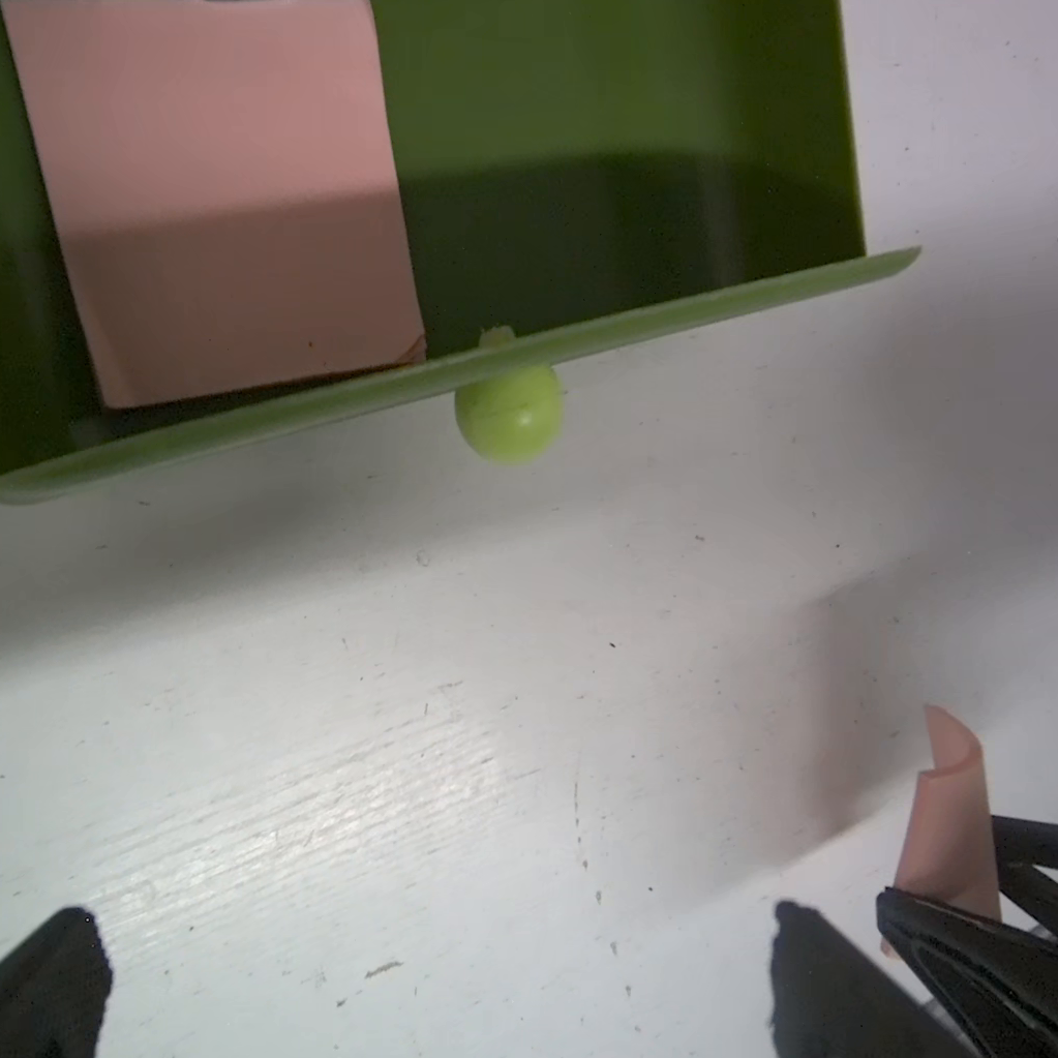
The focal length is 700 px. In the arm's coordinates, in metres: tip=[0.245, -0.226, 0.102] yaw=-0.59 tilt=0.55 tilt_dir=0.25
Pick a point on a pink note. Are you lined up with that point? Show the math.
Pink note: at (207, 112)
Where the gripper would land: (319, 730)
Error right in the picture ≈ -0.024 m
Error up in the picture ≈ 0.139 m
Picture right, in the arm's axes = (cos(yaw), sin(yaw)) = (cos(-0.59), sin(-0.59)) = (0.831, -0.556)
Picture up, in the arm's axes = (-sin(yaw), cos(yaw)) = (0.556, 0.831)
Move = error right × picture right + error up × picture up = -0.024 × (0.831, -0.556) + 0.139 × (0.556, 0.831) = (0.057, 0.129) m
New position = tip + move = (0.245, -0.226) + (0.057, 0.129) = (0.302, -0.097) m
Distance to move = √(0.057² + 0.129²) = 0.141 m
Lined up (within 0.02 m)? 0.141 ≥ 0.02, so no
